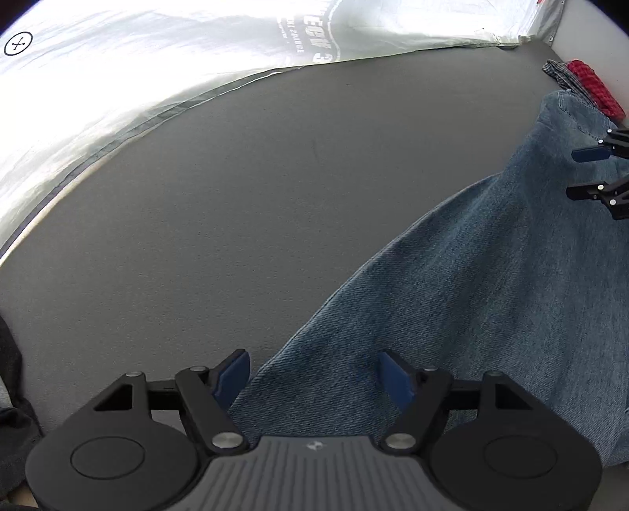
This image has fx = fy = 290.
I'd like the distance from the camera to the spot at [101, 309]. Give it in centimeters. Depth: 17.4 cm.
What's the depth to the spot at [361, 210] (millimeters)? I'd say 204 mm.
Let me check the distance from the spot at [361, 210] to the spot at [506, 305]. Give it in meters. My estimate is 0.120 m.
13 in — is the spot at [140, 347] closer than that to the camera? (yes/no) yes
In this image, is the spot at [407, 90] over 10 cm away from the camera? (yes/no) yes
